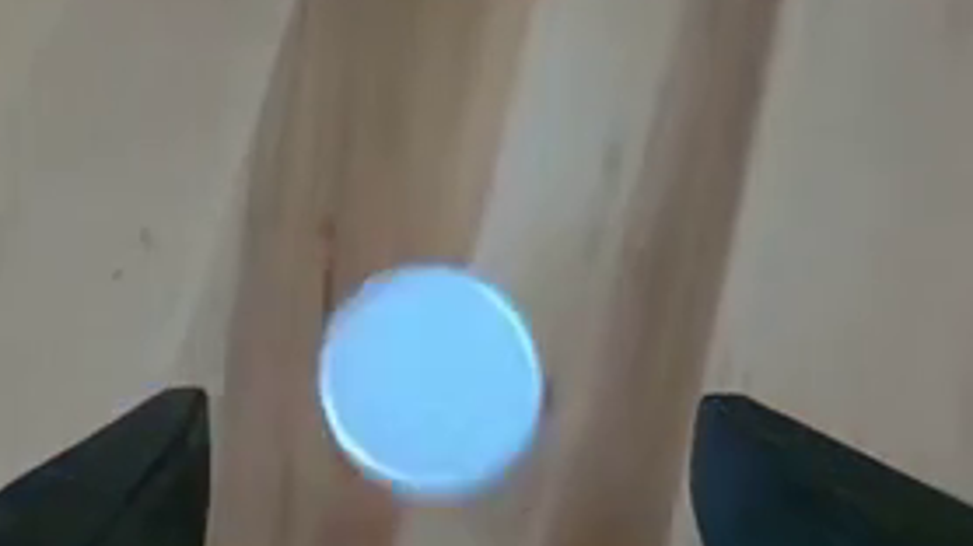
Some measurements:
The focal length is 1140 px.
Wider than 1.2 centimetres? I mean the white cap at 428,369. Yes.
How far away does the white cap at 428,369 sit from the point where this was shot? 5.3 inches.
